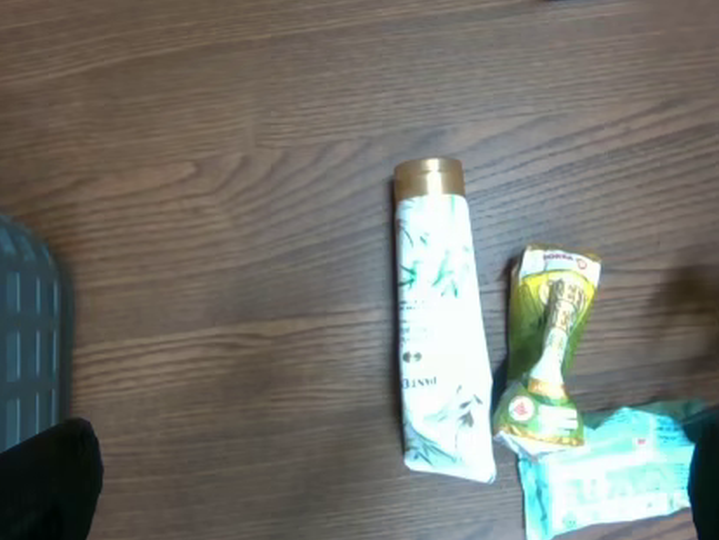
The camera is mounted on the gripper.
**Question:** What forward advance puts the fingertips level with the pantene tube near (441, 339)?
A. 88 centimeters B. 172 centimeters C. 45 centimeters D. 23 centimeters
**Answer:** D

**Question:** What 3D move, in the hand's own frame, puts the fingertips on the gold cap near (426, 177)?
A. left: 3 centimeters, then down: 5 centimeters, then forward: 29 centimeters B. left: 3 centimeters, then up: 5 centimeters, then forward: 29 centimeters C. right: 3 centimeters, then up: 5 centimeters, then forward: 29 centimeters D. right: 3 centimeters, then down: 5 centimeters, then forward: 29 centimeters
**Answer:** D

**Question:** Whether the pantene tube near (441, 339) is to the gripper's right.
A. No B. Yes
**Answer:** B

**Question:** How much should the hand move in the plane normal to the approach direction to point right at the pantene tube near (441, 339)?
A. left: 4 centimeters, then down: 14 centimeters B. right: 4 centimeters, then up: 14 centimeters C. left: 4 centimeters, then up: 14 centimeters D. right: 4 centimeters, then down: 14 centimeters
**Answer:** D

